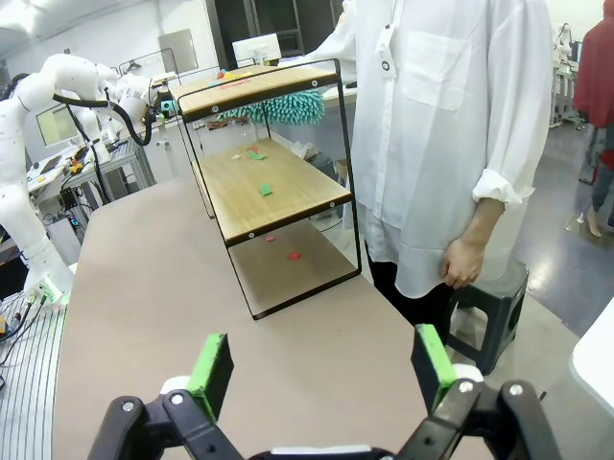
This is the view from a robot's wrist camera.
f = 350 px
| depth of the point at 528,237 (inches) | 68 |
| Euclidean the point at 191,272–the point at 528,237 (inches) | 73 |
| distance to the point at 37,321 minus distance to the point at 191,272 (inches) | 5 |
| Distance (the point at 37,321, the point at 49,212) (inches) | 70 |
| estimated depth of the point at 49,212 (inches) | 84 |
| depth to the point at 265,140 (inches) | 32 |
